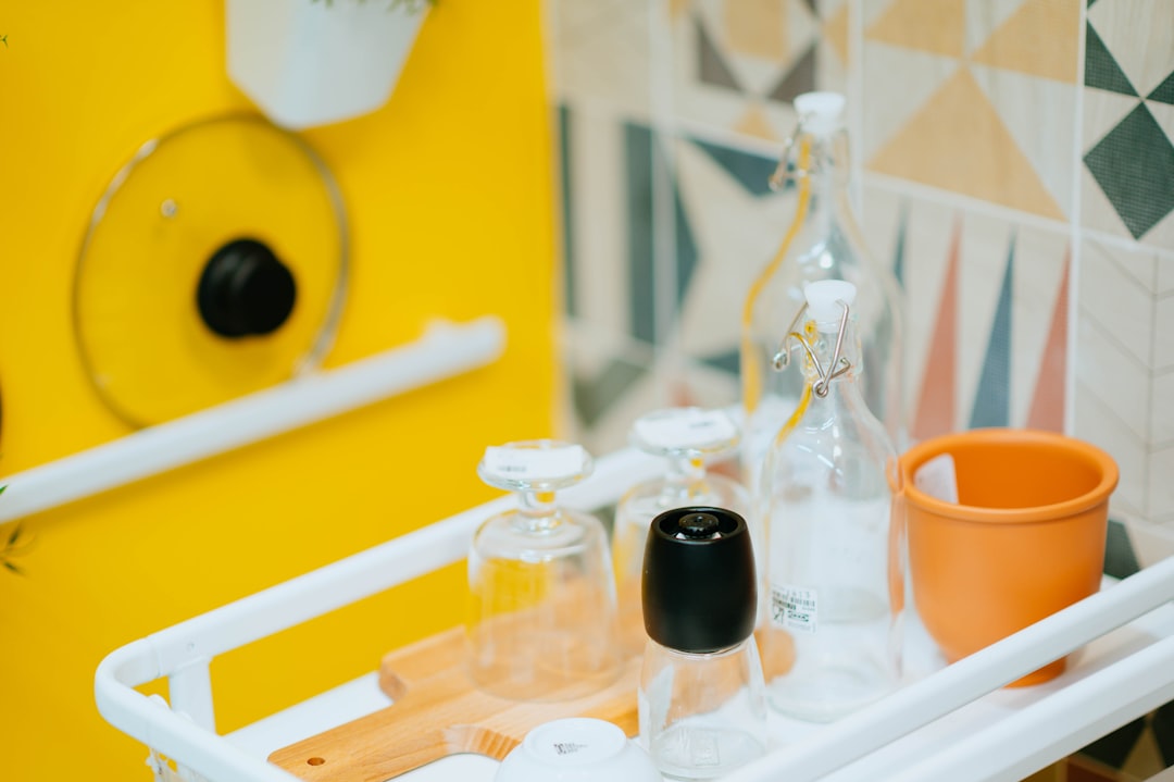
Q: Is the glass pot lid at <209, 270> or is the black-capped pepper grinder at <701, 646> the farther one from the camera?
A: the glass pot lid
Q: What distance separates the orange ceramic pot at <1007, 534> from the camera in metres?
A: approximately 1.27 m
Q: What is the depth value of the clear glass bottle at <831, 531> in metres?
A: approximately 1.35 m
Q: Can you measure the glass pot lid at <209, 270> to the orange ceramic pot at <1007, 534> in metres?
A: approximately 0.62 m
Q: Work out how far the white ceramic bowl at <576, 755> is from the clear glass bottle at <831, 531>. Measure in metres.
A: approximately 0.27 m
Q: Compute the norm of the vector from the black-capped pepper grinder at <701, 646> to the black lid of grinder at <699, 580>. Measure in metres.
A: approximately 0.04 m
